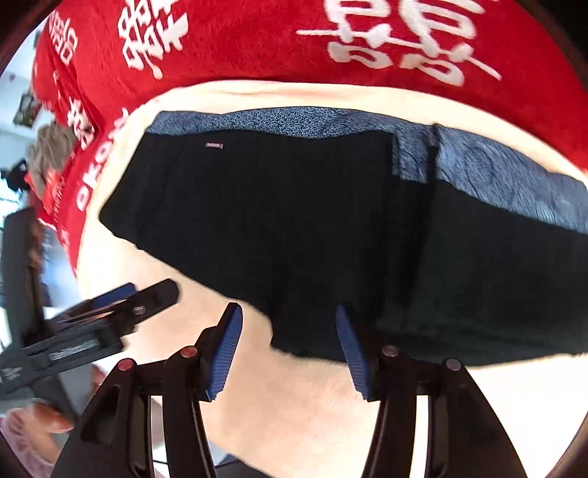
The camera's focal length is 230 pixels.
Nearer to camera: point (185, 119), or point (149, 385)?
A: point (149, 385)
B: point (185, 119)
A: point (149, 385)
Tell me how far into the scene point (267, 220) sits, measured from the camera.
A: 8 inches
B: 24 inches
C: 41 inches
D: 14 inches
A: 8 inches
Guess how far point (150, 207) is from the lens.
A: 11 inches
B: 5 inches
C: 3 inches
A: 11 inches
